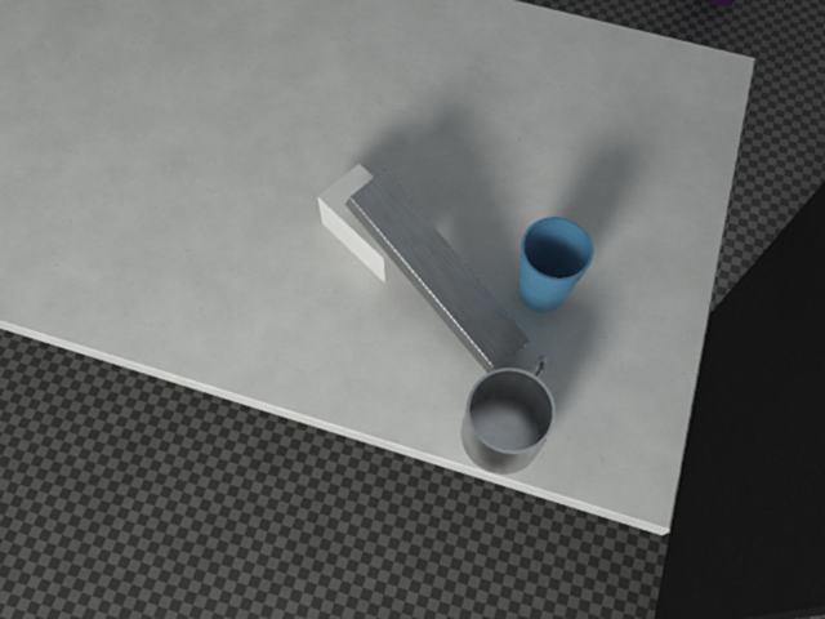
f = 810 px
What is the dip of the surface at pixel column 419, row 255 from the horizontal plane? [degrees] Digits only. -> 21
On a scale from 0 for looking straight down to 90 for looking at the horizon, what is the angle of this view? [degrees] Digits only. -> 24
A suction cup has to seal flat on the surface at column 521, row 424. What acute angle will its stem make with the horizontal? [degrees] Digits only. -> 90
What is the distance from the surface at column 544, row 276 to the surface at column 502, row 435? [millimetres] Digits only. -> 174
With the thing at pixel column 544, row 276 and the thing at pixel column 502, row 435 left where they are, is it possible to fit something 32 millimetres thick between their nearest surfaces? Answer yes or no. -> yes
